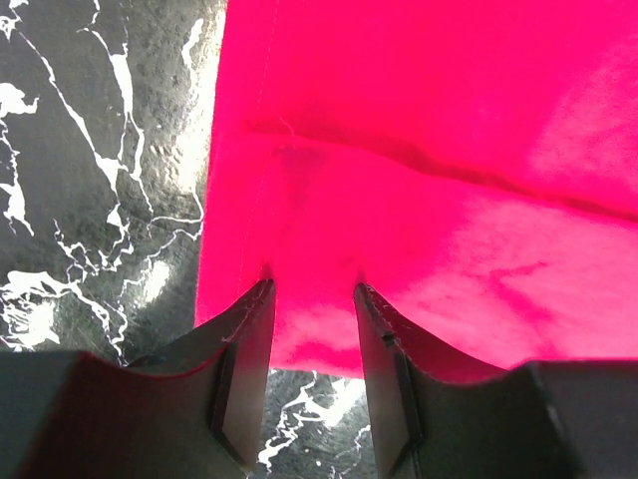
left or right for the red fabric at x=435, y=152

Right, I think.

Compute the distance along the gripper's forward axis from the finger tips to the red fabric.

That'd be 2.0 cm.

